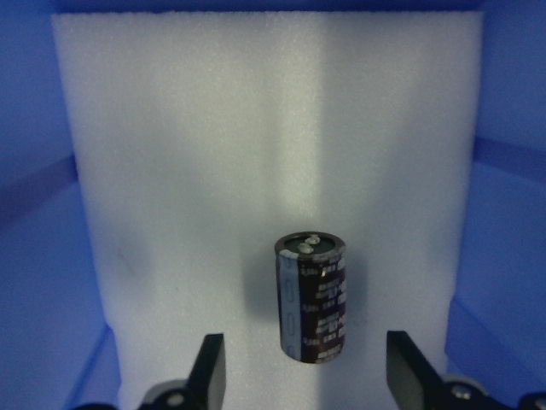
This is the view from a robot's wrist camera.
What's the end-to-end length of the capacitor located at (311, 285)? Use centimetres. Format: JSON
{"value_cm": 6.1}

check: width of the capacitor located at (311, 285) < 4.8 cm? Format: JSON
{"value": true}

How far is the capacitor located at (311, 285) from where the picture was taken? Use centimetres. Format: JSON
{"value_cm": 17.3}

